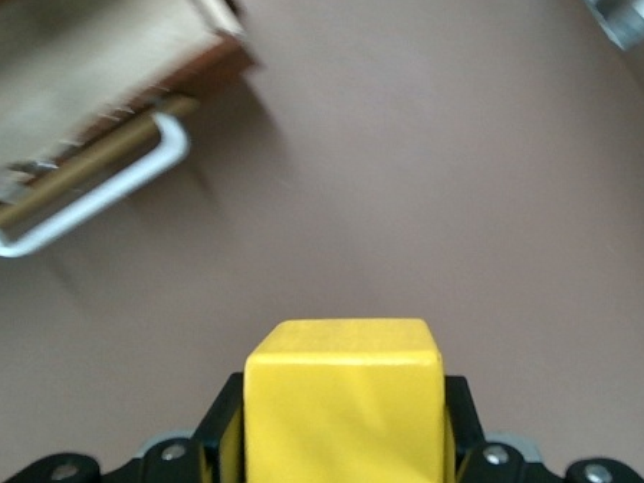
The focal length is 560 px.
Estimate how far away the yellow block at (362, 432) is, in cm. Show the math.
Actual span ≈ 4.8 cm
Edges: (245, 432), (444, 432)
Apparent span = 444 - 245 = 199 px
Distance = focal length × actual span / apparent span = 560 × 4.8 / 199 = 13.5 cm
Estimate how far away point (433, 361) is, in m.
0.135
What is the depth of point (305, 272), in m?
0.562
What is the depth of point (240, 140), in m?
0.568
